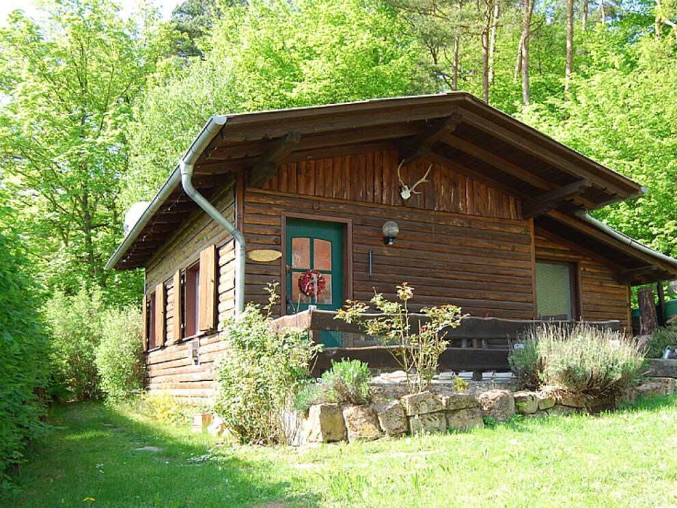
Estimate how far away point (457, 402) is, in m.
7.188
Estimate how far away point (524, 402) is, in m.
7.805
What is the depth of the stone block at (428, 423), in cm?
698.4
